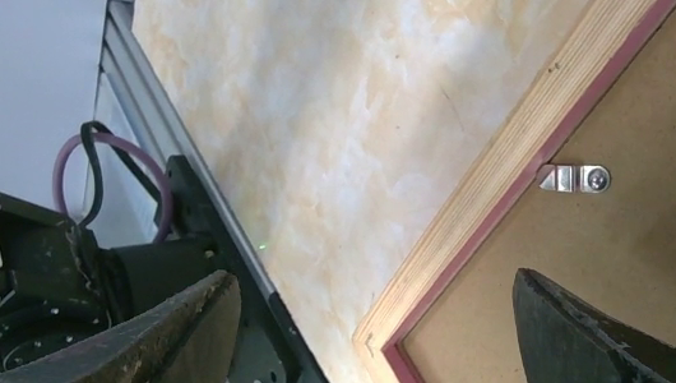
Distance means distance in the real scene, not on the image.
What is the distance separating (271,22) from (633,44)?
0.699 feet

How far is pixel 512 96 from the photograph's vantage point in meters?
0.181

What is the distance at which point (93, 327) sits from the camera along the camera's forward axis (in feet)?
0.977

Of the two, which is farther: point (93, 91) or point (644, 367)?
point (93, 91)

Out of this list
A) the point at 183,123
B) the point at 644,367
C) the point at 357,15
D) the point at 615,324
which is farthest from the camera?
the point at 183,123

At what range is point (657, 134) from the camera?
133 mm

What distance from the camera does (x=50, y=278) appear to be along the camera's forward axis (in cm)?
28.1

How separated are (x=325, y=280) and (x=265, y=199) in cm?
6.9

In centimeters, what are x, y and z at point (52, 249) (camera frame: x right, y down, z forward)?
(-14.6, 3.0, 29.7)

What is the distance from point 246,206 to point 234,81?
77 mm

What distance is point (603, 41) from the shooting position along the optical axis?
134 mm

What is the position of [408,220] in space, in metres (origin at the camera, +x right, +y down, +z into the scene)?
(0.030, 0.012, 0.227)

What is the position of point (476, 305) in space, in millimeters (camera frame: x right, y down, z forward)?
(48, 40, 188)

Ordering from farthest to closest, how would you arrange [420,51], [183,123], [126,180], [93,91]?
[93,91]
[126,180]
[183,123]
[420,51]

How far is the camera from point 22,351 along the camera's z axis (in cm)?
27.9

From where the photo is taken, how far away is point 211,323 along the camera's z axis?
12.6 cm

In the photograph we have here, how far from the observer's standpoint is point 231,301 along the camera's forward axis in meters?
0.144

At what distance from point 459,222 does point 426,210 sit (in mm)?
40

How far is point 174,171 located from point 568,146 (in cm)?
32.1

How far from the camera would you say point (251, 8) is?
32.3 cm

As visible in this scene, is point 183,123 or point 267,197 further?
point 183,123

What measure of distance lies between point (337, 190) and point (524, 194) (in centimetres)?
11.6

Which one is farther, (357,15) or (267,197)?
(267,197)
